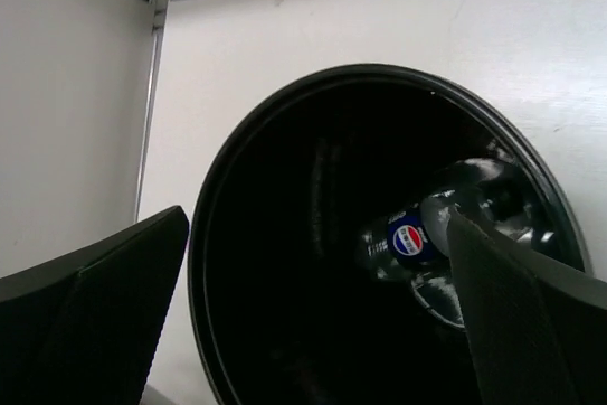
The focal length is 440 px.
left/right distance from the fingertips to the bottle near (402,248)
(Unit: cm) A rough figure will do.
Right by 6 cm
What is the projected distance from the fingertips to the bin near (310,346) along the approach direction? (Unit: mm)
26 mm
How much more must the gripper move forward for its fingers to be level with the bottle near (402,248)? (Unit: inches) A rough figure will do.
4 in
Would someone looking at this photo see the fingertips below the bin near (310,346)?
No
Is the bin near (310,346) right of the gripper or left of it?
Left
